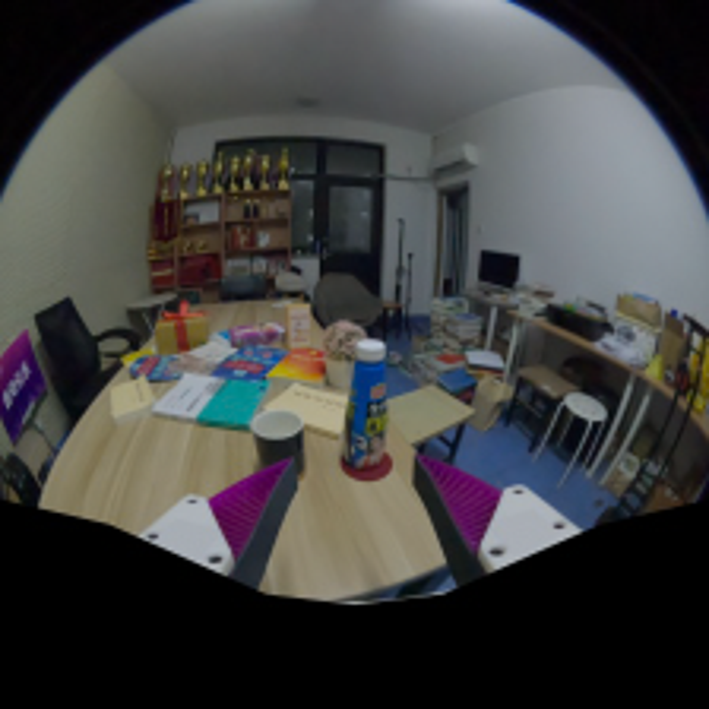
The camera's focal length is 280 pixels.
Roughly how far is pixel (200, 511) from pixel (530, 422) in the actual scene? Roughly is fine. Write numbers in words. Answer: two hundred thirty-nine centimetres
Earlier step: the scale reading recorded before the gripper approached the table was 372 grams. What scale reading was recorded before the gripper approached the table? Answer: The recorded scale reading was 372 grams.
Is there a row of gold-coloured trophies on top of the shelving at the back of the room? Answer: Yes, there is.
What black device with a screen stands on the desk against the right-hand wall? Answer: A computer monitor
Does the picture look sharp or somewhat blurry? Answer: Somewhat blurry
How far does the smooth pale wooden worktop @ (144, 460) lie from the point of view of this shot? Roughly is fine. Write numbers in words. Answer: thirty-nine centimetres
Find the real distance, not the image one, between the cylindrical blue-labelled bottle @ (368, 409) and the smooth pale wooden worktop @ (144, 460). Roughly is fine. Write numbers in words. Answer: forty-six centimetres
